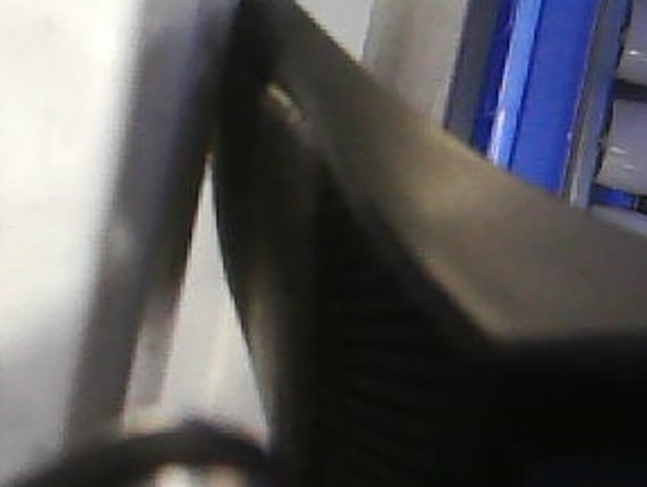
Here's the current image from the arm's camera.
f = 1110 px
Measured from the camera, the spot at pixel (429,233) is 3 inches away.
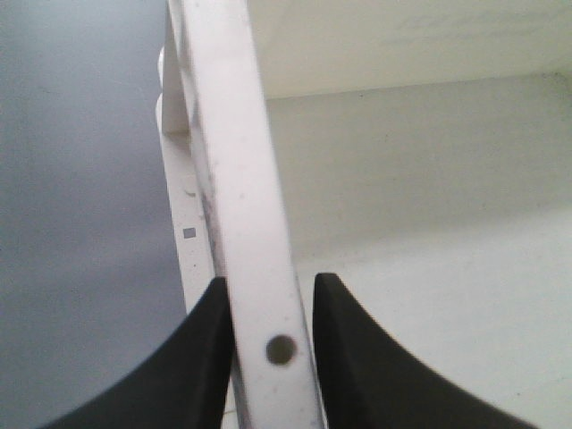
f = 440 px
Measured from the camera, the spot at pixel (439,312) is 13 inches away.
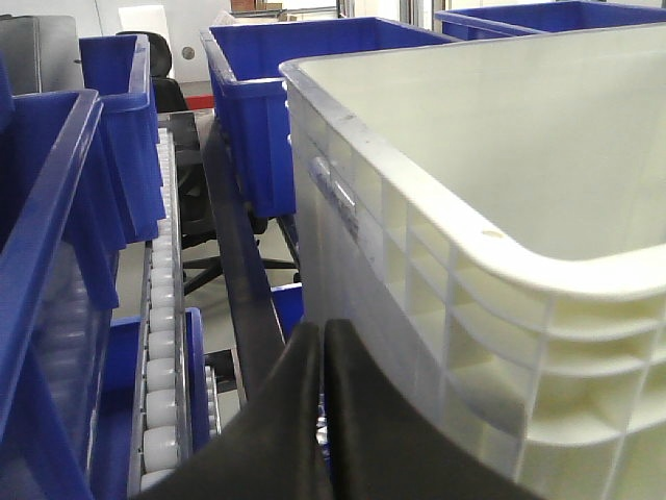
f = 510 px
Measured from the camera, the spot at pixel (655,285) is 4 inches away.
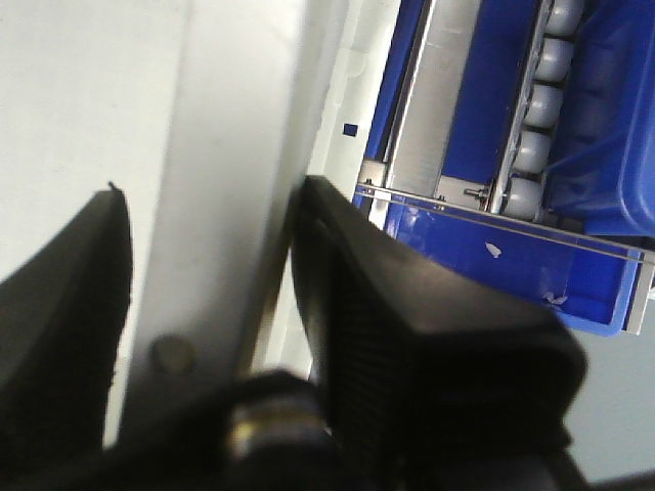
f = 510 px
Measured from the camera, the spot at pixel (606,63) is 12 inches away.
